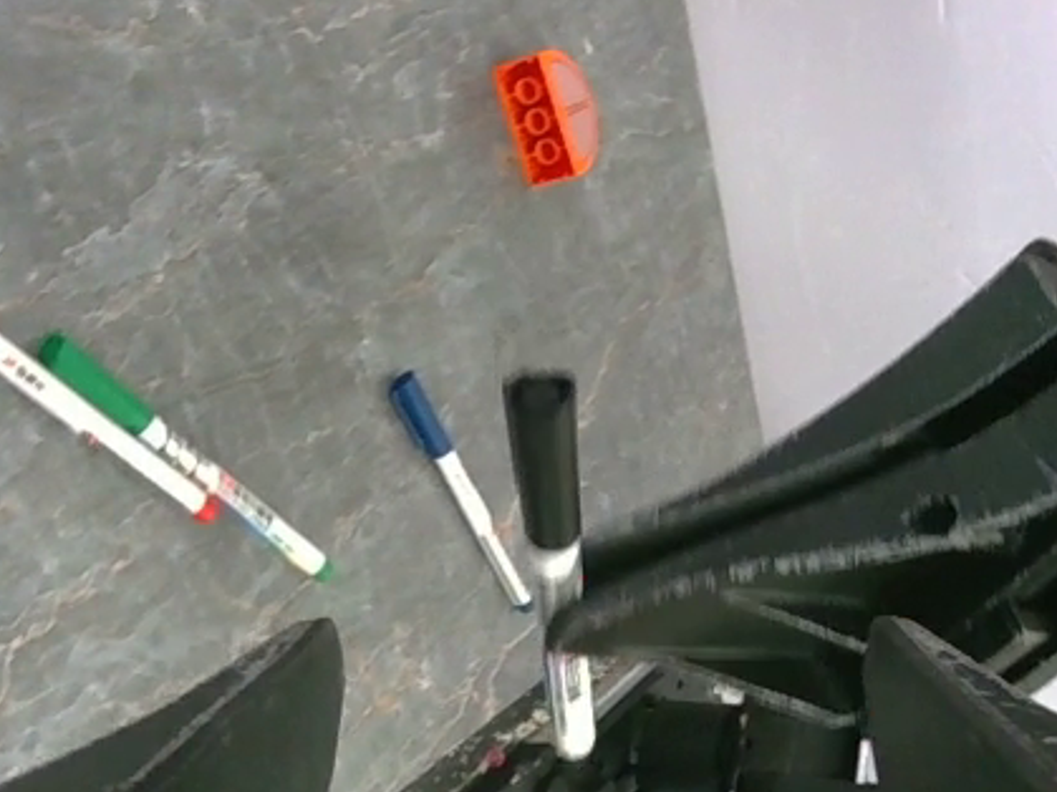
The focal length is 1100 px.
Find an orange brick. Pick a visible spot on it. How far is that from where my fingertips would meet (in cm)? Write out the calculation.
Where the fingertips would meet: pixel (600, 634), depth ≈ 14.9 cm
Orange brick: pixel (548, 117), depth ≈ 56.6 cm
Forward = object depth - fingertip depth = 56.6 - 14.9 = 41.7 cm
Right of the fingertips ≈ -3.3 cm
Down from the fingertips ≈ -21.7 cm
Straight-line distance = √(forward² + right² + down²) = √(41.7² + (-3.3)² + (-21.7)²) = 47.1 cm
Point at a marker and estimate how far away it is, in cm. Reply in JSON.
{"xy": [546, 483], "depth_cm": 18.8}
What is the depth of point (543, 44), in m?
0.608
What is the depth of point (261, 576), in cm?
42.4
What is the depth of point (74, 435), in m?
0.360
